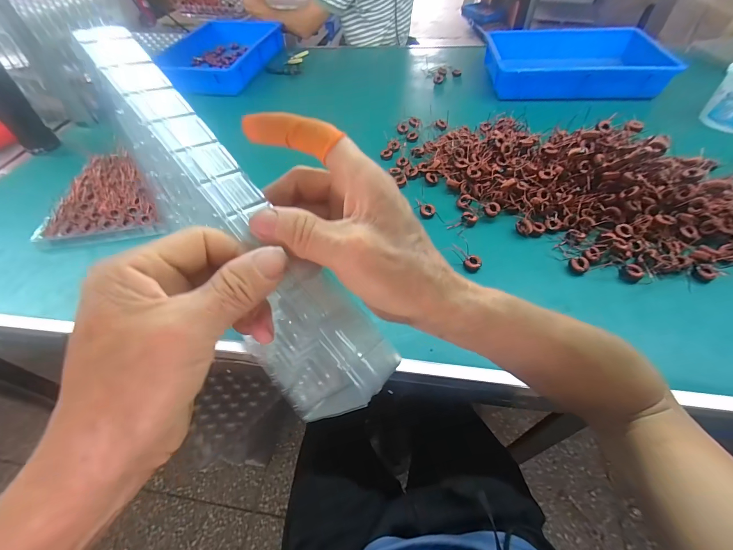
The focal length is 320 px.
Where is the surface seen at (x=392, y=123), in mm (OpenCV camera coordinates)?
(64, -374, 791)

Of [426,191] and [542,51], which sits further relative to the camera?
[542,51]

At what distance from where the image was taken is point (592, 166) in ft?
1.80

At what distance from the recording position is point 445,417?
21.11 inches

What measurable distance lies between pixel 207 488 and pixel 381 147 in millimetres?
1067

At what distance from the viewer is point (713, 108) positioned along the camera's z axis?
0.71 m

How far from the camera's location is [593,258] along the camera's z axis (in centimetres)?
49.4

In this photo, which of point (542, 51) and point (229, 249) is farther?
point (542, 51)

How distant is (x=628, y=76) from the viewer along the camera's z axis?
741 millimetres

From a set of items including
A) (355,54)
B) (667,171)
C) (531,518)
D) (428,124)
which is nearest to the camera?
(531,518)

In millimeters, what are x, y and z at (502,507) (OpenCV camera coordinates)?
(175, 299, 412)

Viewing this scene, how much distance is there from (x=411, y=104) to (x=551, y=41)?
0.37m

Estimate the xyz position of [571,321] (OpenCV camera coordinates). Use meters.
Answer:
(0.149, 0.034, 0.233)

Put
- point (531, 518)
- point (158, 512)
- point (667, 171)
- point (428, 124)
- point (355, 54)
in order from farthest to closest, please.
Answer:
point (355, 54) → point (158, 512) → point (428, 124) → point (667, 171) → point (531, 518)

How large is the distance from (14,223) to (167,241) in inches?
32.39

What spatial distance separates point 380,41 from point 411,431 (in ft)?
4.15

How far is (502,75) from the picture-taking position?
0.81 m

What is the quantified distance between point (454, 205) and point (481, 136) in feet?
0.77

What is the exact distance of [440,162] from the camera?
638mm

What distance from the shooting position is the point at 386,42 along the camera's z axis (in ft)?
3.81

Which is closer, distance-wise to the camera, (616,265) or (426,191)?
(616,265)

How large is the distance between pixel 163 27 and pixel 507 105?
1468mm

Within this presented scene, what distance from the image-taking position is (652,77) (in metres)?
0.74
